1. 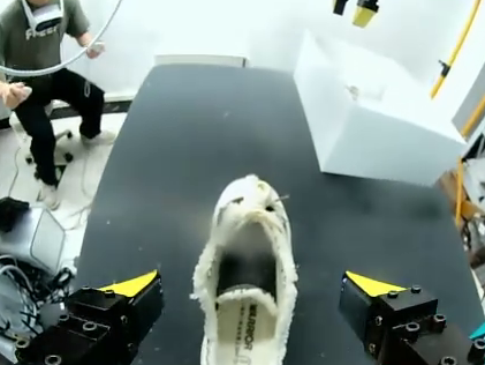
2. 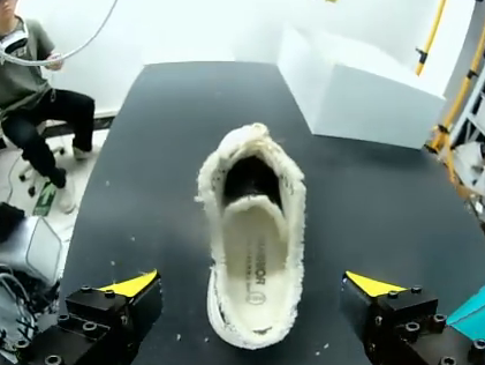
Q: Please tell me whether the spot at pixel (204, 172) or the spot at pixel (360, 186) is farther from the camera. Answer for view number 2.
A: The spot at pixel (360, 186) is farther.
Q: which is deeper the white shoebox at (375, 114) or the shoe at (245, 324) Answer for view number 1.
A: The more distant is the white shoebox.
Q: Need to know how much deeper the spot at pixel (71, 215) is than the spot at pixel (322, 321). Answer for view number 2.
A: 34.8 in behind.
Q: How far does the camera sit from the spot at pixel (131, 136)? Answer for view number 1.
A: Depth: 16.1 in.
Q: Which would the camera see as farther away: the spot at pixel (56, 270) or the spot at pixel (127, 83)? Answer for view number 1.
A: It's the spot at pixel (127, 83).
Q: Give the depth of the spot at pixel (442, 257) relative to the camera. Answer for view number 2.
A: 10.0 in.
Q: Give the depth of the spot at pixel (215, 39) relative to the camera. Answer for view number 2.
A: Roughly 51.7 in from the viewpoint.
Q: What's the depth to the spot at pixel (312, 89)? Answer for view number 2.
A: It's roughly 16.6 in from the lens.
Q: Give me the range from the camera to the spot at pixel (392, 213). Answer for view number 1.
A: The camera is 14.5 in from the spot at pixel (392, 213).
